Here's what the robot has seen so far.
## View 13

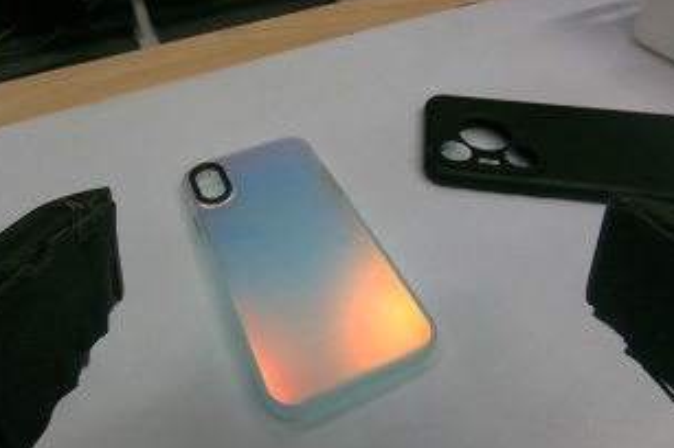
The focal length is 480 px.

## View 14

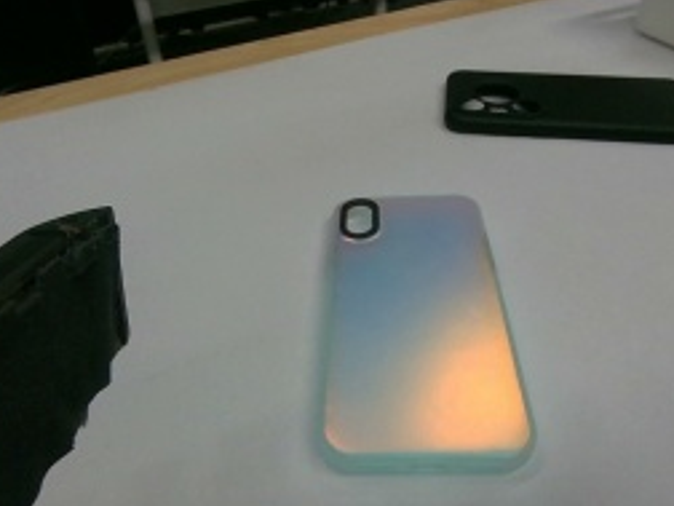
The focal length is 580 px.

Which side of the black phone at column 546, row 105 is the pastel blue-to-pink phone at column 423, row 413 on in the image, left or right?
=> left
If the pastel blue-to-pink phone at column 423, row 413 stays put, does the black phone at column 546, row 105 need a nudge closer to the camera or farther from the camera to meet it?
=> closer
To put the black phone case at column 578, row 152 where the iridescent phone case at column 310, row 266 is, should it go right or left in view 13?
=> left
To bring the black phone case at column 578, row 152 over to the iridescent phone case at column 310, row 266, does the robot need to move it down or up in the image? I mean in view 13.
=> down
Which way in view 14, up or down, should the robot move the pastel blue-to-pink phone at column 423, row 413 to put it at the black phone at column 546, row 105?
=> up
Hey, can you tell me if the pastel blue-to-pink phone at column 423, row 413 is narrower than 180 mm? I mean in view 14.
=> yep
